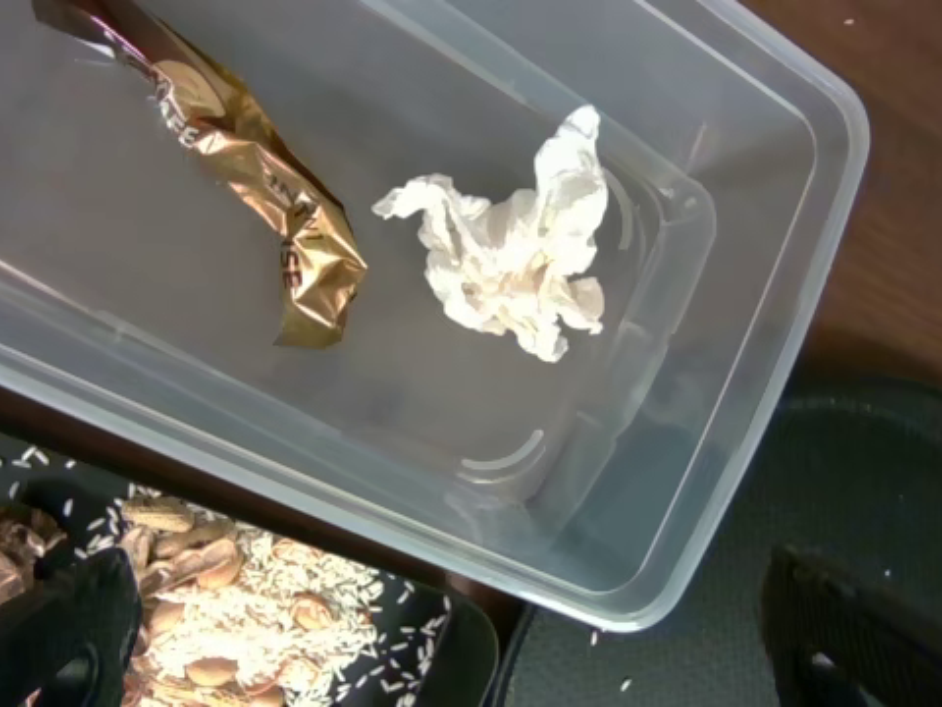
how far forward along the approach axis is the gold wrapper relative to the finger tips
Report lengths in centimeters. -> 17.0 centimetres
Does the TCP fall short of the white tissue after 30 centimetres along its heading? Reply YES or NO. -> NO
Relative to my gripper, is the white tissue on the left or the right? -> right
